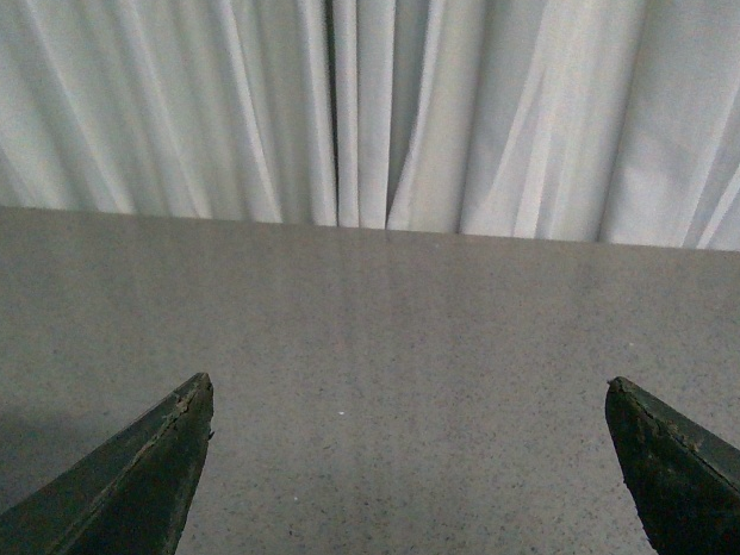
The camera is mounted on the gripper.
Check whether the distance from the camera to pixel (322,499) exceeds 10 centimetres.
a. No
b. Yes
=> b.
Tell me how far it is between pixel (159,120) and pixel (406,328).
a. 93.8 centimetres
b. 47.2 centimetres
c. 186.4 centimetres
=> b.
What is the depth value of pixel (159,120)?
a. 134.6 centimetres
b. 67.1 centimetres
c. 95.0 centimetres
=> b.
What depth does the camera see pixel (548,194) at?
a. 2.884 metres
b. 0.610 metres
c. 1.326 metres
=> b.
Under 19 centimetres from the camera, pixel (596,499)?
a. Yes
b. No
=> b.
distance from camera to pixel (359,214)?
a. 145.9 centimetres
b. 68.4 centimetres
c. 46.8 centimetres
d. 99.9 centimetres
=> b.
